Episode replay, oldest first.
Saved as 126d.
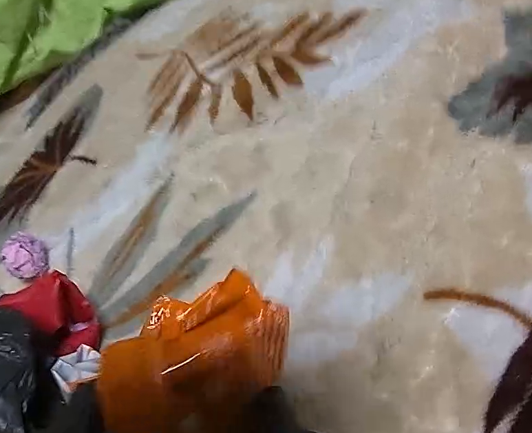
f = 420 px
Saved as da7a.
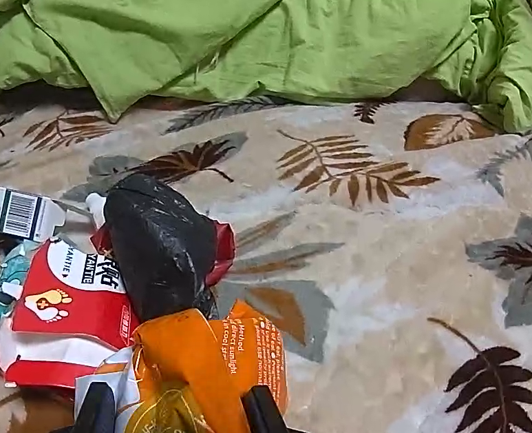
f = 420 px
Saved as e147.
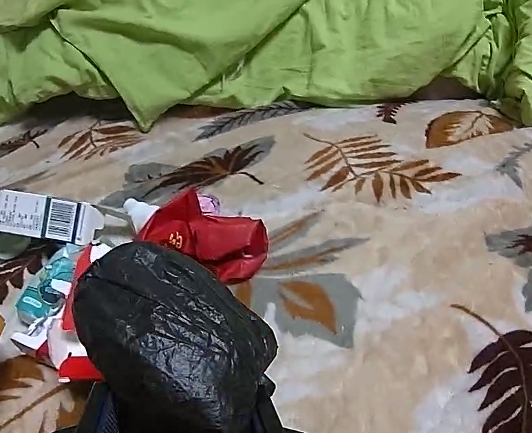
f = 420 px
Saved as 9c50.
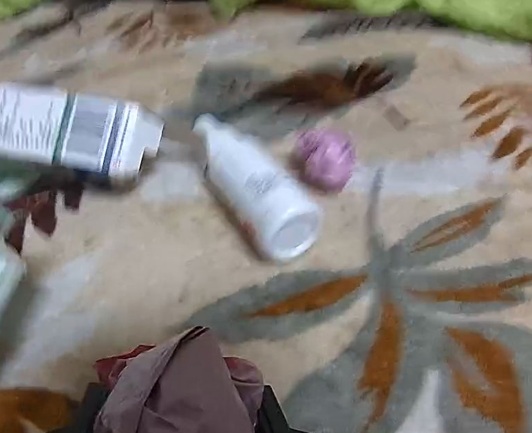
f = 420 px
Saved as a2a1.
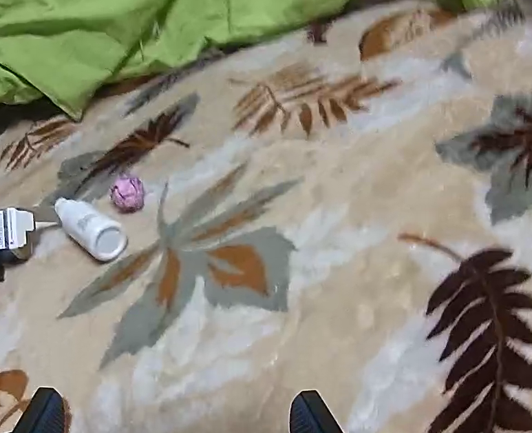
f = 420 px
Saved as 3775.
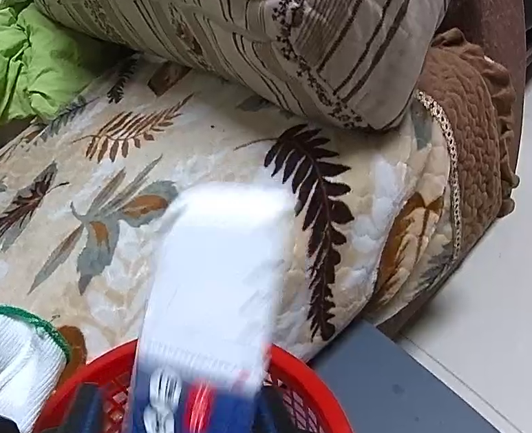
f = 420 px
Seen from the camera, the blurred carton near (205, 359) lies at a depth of 9.8 centimetres.
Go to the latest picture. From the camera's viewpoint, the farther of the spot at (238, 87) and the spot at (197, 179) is the spot at (238, 87).
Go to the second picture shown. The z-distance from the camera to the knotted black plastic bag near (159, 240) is 21.0 centimetres.
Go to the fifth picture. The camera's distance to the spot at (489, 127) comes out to 27.7 centimetres.
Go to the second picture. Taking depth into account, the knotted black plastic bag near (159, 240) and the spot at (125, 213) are 2.5 centimetres apart.
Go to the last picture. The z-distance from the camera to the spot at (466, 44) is 43.4 centimetres.
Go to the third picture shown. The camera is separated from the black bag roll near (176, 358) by 10.3 centimetres.
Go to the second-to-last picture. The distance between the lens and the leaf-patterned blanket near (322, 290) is 21.7 centimetres.
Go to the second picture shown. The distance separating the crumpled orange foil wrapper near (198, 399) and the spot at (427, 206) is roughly 30.2 centimetres.
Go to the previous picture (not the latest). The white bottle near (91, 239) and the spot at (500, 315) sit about 25.4 centimetres from each other.
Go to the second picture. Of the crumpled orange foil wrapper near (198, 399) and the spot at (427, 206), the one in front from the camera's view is the crumpled orange foil wrapper near (198, 399).
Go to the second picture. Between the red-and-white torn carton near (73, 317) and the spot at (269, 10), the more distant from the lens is the spot at (269, 10).
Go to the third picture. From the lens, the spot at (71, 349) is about 18.9 centimetres away.
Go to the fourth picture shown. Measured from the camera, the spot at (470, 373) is 14.0 centimetres away.
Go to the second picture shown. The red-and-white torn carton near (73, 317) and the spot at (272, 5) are 52.2 centimetres apart.
